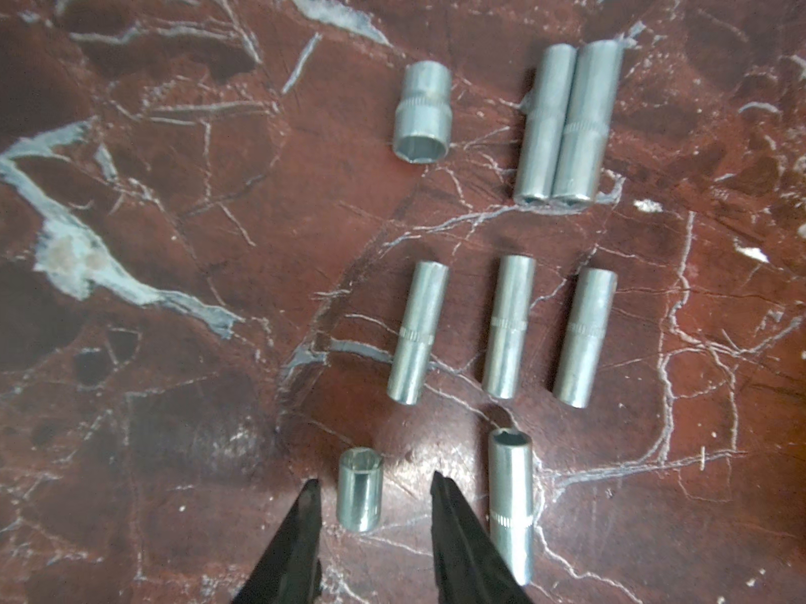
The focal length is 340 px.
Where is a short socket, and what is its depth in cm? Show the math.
Location: (424, 116)
Edges: (396, 109), (452, 114)
Span in the image = sqrt((452 - 396)^2 + (114 - 109)^2) = 56 px
Actual span ≈ 1.7 cm
Depth = focal length * actual span / span in the image = 340 * 1.7 / 56 = 10.3 cm
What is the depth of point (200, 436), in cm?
11.8
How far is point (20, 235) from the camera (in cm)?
10.8
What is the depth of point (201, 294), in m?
0.115
